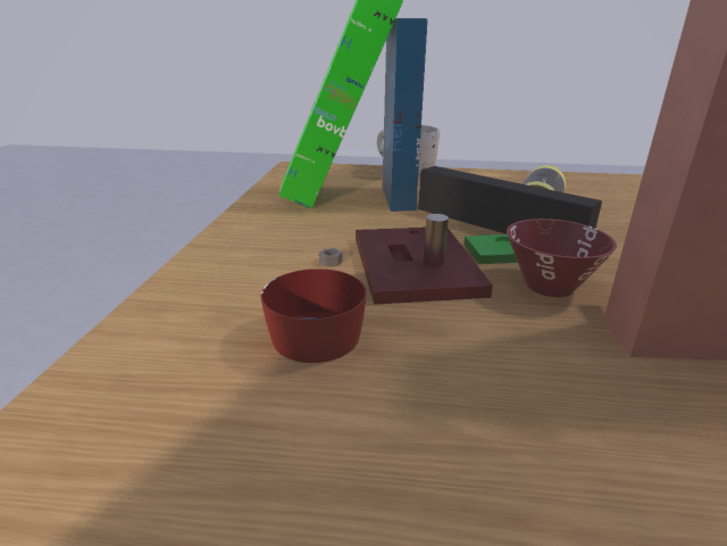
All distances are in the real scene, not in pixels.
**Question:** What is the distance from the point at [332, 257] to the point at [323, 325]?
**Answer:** 15.0 cm

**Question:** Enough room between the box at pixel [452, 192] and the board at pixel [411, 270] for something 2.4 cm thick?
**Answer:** Yep

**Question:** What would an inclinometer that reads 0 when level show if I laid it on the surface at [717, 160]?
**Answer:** 90°

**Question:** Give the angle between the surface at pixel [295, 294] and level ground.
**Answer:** 82°

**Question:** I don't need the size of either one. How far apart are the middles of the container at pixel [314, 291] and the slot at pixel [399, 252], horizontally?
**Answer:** 13.8 cm

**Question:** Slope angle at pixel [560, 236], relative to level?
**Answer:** 64°

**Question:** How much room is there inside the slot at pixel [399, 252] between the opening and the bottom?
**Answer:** 0.7 cm

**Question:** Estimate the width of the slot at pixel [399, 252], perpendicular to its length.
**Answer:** 1.7 cm

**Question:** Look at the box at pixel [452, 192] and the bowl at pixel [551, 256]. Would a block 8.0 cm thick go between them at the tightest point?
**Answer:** Nope

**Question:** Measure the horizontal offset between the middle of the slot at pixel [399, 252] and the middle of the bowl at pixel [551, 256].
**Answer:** 13.3 cm

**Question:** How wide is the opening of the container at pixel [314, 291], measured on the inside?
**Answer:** 6.9 cm

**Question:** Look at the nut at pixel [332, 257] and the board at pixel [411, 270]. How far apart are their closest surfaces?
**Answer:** 1.8 cm

